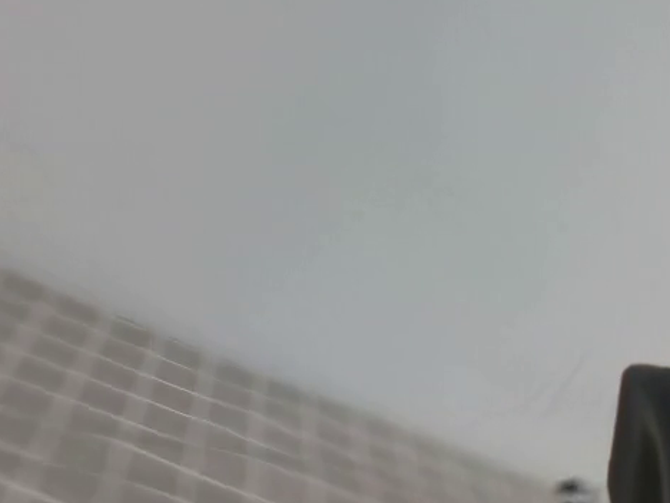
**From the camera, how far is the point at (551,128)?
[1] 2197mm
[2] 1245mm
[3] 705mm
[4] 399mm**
3

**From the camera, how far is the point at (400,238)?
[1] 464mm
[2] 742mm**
2

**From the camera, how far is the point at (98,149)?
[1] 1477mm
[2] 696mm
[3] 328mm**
2

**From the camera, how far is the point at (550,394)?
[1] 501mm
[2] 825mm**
2

